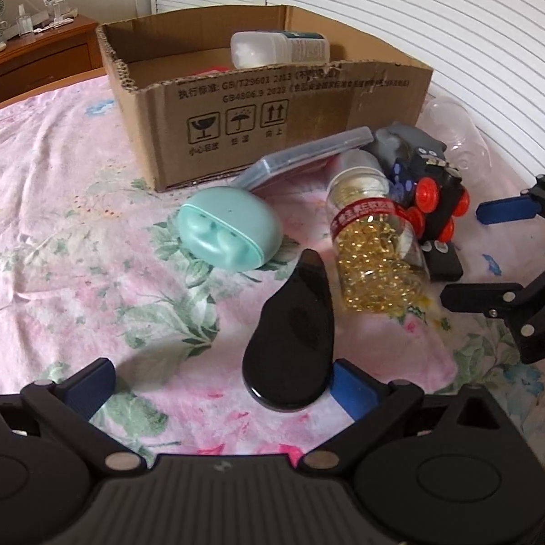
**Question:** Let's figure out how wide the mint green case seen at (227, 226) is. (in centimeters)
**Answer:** 5.8

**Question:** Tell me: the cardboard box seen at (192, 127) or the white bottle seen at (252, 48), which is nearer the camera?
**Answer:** cardboard box

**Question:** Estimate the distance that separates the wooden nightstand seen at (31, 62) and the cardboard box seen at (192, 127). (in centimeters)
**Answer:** 98.9

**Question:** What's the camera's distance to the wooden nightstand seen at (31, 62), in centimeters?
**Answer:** 74.4

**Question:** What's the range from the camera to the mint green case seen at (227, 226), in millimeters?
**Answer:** 174

